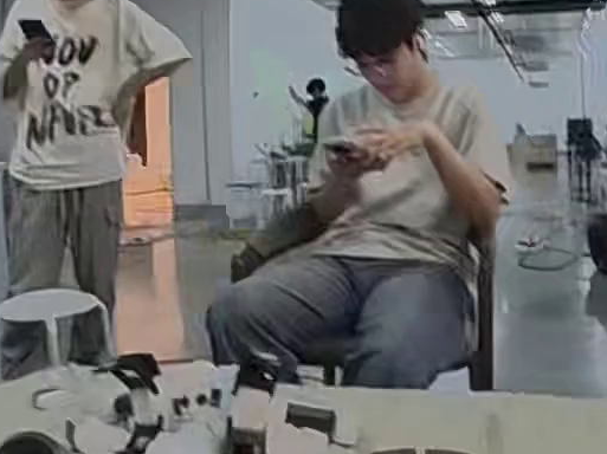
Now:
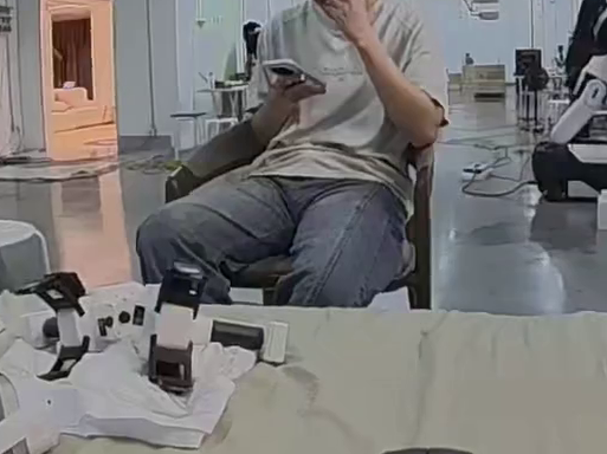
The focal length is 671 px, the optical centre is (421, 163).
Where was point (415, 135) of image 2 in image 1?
[477, 216]
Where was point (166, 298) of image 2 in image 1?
[242, 381]
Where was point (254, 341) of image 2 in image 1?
[326, 423]
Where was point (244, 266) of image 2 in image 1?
[311, 344]
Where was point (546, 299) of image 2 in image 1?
[602, 374]
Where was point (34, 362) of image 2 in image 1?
[109, 438]
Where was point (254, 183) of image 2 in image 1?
[321, 263]
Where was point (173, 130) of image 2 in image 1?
[228, 200]
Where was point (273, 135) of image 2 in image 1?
[336, 215]
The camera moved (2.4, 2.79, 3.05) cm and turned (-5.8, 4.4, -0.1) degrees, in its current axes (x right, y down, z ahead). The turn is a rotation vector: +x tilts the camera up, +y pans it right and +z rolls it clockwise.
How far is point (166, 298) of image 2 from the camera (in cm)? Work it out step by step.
Same point in image 1: (242, 381)
Lens distortion: too large to triangulate
Estimated depth ~ 76.0 cm
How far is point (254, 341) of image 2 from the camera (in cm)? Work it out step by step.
Same point in image 1: (326, 423)
Lens distortion: too large to triangulate
Estimated depth ~ 86.7 cm
